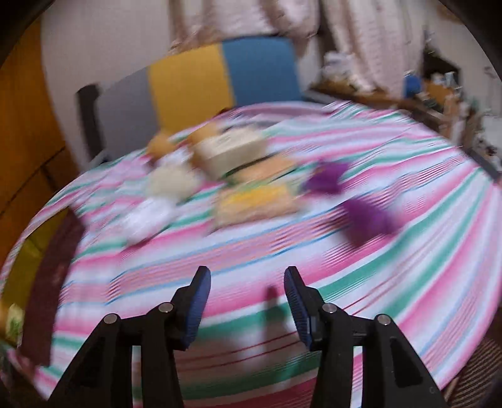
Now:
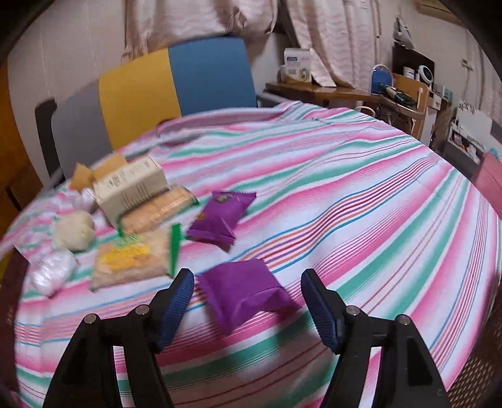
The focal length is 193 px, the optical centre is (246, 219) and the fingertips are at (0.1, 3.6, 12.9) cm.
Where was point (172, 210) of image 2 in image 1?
[282, 170]
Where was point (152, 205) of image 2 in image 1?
[260, 166]
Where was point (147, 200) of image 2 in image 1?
[252, 163]
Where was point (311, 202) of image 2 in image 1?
[385, 175]
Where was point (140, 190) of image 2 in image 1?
[248, 153]
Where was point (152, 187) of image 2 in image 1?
[258, 152]
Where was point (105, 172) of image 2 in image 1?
[202, 136]
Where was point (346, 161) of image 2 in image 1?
[400, 151]
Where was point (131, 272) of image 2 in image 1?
[260, 210]
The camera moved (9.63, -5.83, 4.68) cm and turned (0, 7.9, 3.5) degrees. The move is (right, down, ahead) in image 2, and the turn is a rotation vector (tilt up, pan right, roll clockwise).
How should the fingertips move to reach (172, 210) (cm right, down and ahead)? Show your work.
Same point in image 1: (282, 170)
Lens distortion: too large to triangulate
Depth ≈ 21.6 cm
Right of the camera ≈ -8.8 cm
Down from the camera ≈ -1.0 cm
Offset = (right, down, depth) − fingertips = (-8.8, -1.0, 21.6) − (0.1, 3.6, 12.9) = (-8.9, -4.6, 8.7) cm
If I closed now, would that point be between the fingertips? no
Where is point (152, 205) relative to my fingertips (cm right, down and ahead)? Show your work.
Same point in image 1: (260, 166)
Lens distortion: too large to triangulate
Depth ≈ 21.3 cm
Right of the camera ≈ -11.4 cm
Down from the camera ≈ -1.7 cm
Offset = (right, down, depth) − fingertips = (-11.4, -1.7, 21.3) − (0.1, 3.6, 12.9) = (-11.5, -5.3, 8.4) cm
If I closed now, would that point be between the fingertips? no
